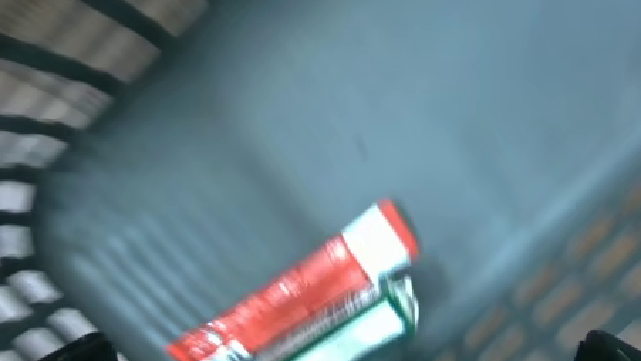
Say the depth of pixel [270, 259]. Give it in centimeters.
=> Pixel [270, 259] sits about 27.0 centimeters away.
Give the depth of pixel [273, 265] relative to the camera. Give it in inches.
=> About 10.6 inches.
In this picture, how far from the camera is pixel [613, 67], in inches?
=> It's about 9.6 inches away.
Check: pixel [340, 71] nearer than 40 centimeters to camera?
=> yes
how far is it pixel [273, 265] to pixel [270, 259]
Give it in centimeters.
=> My estimate is 0.4 centimeters.
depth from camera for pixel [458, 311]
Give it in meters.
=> 0.264 meters.
